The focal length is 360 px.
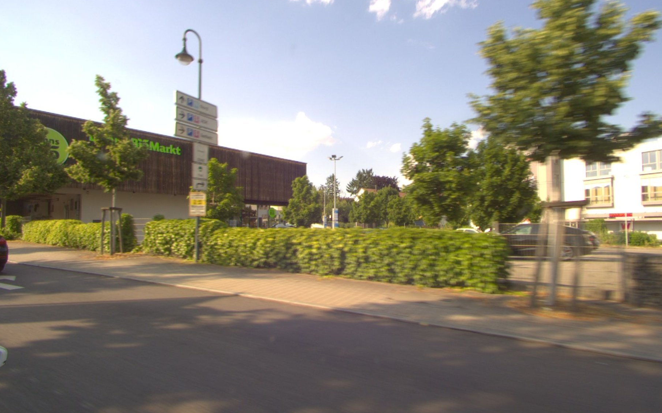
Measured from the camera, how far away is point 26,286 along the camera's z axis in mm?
7374

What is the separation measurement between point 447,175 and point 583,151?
30.0ft

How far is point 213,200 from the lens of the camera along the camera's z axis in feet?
85.2

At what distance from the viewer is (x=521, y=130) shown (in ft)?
18.1

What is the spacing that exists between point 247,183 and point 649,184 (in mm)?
49781

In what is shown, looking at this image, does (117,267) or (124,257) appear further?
(124,257)

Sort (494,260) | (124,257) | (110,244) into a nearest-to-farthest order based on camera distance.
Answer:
(494,260)
(124,257)
(110,244)

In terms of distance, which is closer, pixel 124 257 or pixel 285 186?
pixel 124 257

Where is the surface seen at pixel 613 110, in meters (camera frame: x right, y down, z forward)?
(4.15, -1.36, 5.37)

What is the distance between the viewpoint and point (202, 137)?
35.9 ft

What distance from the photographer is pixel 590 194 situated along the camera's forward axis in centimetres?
5248

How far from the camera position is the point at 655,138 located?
547 centimetres

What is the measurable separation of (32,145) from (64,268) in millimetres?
14963

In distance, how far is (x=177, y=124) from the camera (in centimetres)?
1013

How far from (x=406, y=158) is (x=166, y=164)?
26986mm

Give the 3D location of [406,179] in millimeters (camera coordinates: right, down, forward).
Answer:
(3296, -1143, 15745)

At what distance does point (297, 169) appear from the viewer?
48.8 m

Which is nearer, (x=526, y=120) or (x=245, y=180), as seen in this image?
(x=526, y=120)

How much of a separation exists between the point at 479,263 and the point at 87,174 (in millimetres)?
11507

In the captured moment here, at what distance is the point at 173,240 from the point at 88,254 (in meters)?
3.63

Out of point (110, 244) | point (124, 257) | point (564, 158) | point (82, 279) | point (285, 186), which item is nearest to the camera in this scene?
point (564, 158)

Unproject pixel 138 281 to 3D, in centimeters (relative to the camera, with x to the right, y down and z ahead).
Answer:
(-438, 164, 811)

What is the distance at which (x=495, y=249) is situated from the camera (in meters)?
7.04
